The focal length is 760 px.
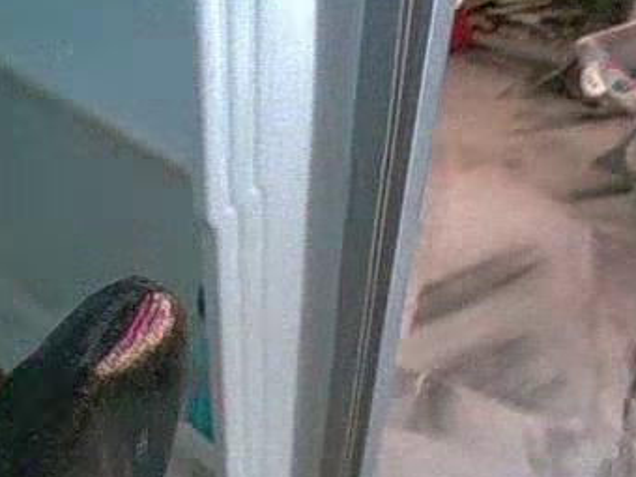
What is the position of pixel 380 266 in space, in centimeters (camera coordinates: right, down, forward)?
(3.7, 1.7, 44.6)

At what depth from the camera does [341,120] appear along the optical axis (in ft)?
1.334

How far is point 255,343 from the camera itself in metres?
0.458

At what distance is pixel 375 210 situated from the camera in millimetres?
426

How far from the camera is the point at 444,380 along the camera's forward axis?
3.814 feet

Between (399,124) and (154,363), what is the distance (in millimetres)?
321

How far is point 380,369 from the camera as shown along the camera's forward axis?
495 millimetres

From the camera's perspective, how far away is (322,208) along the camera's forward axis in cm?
43.2

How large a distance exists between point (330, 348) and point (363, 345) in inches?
1.13

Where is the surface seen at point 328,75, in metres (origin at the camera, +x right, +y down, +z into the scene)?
(0.006, -0.081, 0.388)

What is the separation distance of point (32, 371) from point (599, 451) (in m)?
1.124

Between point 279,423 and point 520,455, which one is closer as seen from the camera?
point 279,423

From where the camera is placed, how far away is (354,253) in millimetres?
451

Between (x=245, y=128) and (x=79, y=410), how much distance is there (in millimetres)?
312

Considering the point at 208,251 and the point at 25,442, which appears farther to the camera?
the point at 208,251

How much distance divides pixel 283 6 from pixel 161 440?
29.5cm

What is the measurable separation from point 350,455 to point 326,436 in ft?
0.074

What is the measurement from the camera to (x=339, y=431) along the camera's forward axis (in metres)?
0.533

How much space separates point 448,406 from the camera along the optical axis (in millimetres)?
1119

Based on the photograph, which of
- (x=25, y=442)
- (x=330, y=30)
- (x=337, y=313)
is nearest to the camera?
(x=25, y=442)

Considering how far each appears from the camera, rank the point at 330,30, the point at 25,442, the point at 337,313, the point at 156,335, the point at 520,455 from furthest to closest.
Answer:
the point at 520,455 > the point at 337,313 > the point at 330,30 > the point at 156,335 > the point at 25,442

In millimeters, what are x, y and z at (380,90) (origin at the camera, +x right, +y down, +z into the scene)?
(32, -74, 390)

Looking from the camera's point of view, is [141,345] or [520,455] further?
[520,455]
